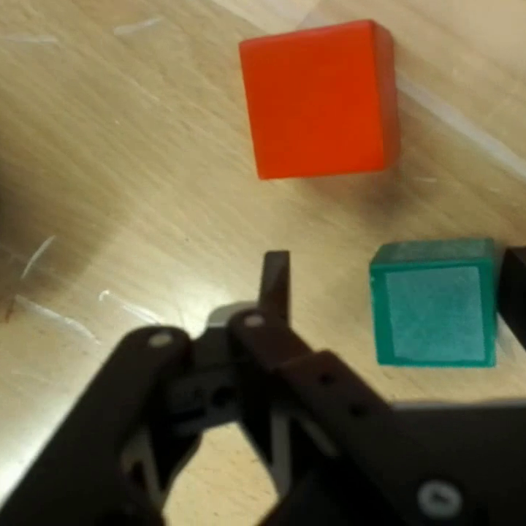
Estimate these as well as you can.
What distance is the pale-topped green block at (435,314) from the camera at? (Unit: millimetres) 157 mm
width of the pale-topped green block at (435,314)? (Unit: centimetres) 3.6 cm
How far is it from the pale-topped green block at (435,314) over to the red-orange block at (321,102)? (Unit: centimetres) 6.9 cm
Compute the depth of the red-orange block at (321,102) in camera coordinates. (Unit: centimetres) 15.2 cm
